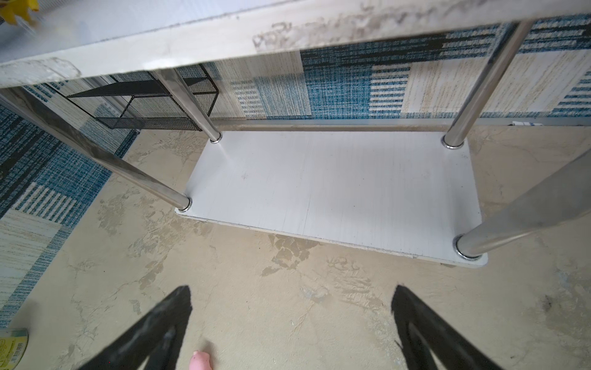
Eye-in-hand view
Operator: How far is pixel x=221, y=85 from me, looking through this camera? No need to be exact. Say it as you would aloud.
Robot: Fifty-four centimetres.
Operator: I want to know how far pixel x=437, y=61 is from the camera. No need to be exact. Say it as you would aloud.
Robot: Thirty-eight centimetres.
Operator: How far back from the lens is pixel x=154, y=22? No need to be exact. Say it as you would aloud.
Robot: Nine centimetres.
Operator: Could you estimate how far pixel x=222, y=329 is from the camera? No need to be exact. Say it as you would aloud.
Robot: Thirty-five centimetres.
Operator: For this image, determine the depth of pixel x=396, y=16. No need to be exact. Say it as you would aloud.
Robot: Seven centimetres.
Operator: What's the distance from my viewpoint to pixel x=110, y=49? No need to be exact. Say it as you would aloud.
Robot: Ten centimetres.
Operator: Need depth of pixel x=233, y=163 from the camera. No need to be exact. Say it as you would aloud.
Robot: Forty-three centimetres.
Operator: Pixel x=221, y=85 is how far from pixel x=222, y=329? No need to be exact. Say it as you would aloud.
Robot: Fifty-one centimetres.
